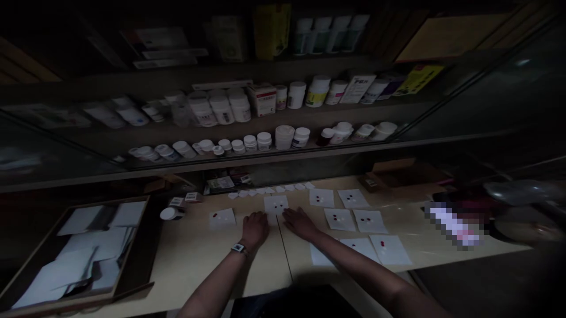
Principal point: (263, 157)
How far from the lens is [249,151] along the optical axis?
1.350 ft

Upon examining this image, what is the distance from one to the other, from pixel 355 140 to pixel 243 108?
1.177ft

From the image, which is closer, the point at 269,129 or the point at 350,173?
the point at 269,129

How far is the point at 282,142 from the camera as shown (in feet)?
1.270

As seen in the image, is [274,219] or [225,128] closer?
[225,128]

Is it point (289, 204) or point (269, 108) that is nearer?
point (269, 108)

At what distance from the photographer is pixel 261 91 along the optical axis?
0.282 meters

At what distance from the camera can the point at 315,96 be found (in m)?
0.329

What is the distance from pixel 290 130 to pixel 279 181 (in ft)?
1.251

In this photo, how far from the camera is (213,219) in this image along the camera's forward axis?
566 mm

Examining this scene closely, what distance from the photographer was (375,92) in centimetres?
33.1

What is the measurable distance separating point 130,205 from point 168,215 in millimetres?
156

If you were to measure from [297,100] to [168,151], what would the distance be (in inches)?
14.36

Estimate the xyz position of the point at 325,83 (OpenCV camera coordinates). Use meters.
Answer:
(0.136, -0.216, 0.307)

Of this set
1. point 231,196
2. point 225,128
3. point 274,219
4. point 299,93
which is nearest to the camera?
point 299,93

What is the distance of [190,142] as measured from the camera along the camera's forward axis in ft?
1.250

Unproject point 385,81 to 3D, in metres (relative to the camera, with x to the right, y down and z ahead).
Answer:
(0.280, -0.234, 0.322)

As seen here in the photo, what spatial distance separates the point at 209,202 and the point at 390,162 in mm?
769

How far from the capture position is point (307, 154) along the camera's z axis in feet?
1.353

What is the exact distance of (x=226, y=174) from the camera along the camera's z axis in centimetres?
66.0

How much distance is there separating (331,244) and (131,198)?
2.343 feet

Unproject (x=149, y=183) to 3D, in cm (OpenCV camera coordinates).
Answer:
(-50.9, 15.4, 62.8)

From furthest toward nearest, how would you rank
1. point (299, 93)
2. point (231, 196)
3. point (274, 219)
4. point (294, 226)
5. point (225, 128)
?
1. point (231, 196)
2. point (274, 219)
3. point (294, 226)
4. point (225, 128)
5. point (299, 93)
